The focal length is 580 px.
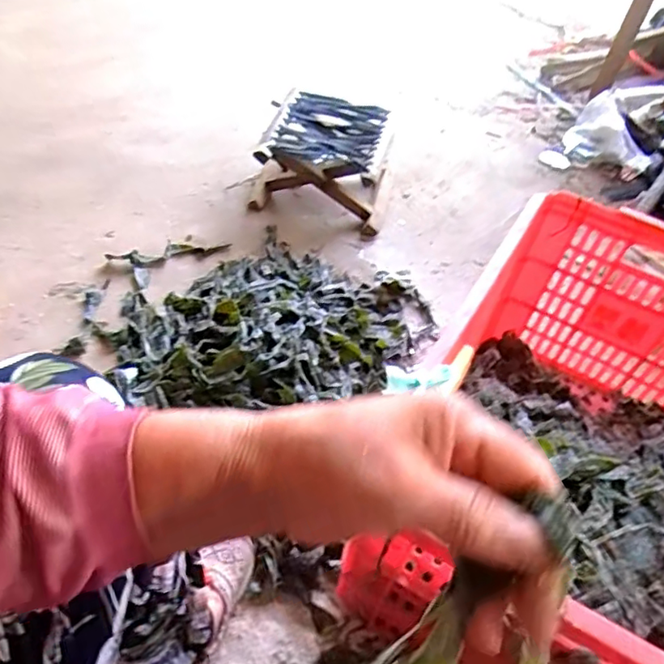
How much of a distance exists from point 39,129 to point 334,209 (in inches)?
26.16

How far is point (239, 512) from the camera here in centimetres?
21.8

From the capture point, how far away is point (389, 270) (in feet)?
3.433

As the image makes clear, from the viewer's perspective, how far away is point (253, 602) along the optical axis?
63.8 centimetres

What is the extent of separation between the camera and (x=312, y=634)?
0.628 meters

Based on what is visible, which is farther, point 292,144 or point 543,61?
point 543,61

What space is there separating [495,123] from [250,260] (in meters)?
0.856

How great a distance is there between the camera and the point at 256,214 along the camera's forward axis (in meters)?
1.143

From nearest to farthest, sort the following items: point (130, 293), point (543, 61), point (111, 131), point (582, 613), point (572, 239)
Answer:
point (582, 613) < point (572, 239) < point (130, 293) < point (111, 131) < point (543, 61)

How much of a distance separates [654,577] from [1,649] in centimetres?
48.8

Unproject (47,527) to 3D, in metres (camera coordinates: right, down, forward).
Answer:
(-0.103, 0.071, 0.209)

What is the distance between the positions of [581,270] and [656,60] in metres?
1.407

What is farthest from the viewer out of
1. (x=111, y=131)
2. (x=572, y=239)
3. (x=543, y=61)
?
(x=543, y=61)

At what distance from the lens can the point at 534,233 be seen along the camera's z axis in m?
0.781

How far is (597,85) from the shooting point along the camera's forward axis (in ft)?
5.240

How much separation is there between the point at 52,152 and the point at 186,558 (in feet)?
3.587

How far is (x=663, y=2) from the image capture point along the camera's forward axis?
1942 mm

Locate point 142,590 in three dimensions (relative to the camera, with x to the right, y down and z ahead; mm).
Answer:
(-119, 162, 361)

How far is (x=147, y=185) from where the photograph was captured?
113.7cm

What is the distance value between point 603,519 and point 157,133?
1161 millimetres

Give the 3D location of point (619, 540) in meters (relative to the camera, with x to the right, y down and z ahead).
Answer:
(0.252, 0.183, 0.505)

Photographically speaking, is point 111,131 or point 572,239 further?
point 111,131

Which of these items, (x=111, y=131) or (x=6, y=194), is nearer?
(x=6, y=194)
